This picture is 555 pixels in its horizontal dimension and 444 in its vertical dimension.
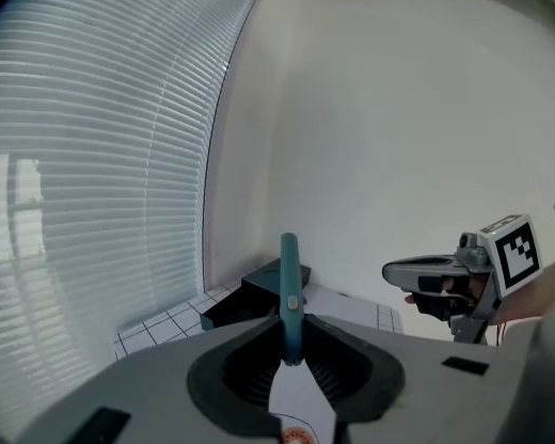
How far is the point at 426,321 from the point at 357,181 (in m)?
0.585

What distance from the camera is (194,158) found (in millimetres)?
418

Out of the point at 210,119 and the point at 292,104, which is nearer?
the point at 210,119

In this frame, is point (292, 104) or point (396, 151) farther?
point (292, 104)

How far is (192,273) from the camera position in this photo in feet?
1.492

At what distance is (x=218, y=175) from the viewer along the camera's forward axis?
0.469 meters

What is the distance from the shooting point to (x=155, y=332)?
270mm

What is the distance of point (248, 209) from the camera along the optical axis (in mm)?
610

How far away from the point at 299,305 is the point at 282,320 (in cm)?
1.5

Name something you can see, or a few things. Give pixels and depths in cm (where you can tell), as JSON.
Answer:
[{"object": "white mat", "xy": [296, 406]}, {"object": "knife", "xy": [289, 281], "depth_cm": 11.2}]

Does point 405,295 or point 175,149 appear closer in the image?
point 175,149

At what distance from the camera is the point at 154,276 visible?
0.349 metres

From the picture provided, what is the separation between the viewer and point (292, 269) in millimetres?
119

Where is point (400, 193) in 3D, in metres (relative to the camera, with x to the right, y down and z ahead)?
(0.404, -0.103, 0.451)

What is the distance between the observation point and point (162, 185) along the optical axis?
1.163 ft

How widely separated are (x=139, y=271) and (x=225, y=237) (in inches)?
10.85

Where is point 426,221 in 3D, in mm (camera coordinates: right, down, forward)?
(487, -15, 410)

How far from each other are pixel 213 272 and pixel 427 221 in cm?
72.7
